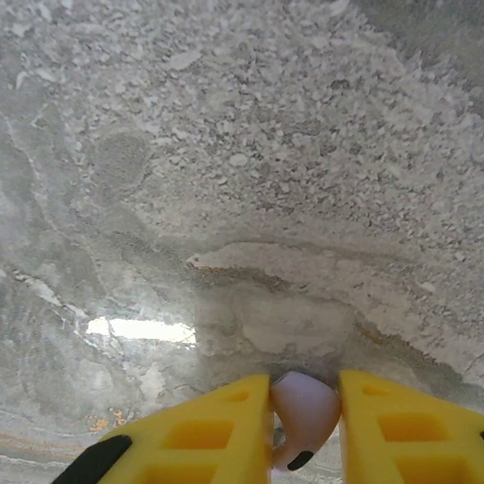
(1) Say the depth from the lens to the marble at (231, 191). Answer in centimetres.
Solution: 8.0 centimetres
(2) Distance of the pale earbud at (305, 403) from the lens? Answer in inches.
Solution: 3.2 inches
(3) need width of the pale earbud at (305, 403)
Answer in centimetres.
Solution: 1.2 centimetres
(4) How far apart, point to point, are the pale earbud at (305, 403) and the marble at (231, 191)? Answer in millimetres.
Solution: 47 millimetres
